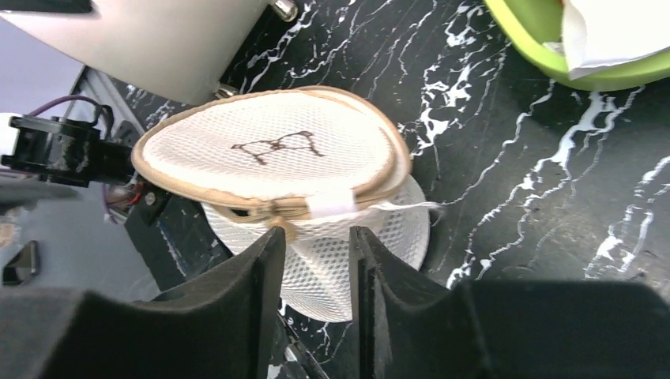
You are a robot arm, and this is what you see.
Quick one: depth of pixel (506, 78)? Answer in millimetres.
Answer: 280 millimetres
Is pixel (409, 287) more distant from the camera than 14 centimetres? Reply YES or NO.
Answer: NO
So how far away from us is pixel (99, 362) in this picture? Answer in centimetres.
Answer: 3.6 centimetres
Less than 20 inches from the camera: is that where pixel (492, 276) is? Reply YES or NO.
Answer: YES
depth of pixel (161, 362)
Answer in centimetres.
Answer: 4.8 centimetres
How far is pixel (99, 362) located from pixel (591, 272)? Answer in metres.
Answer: 0.282 metres
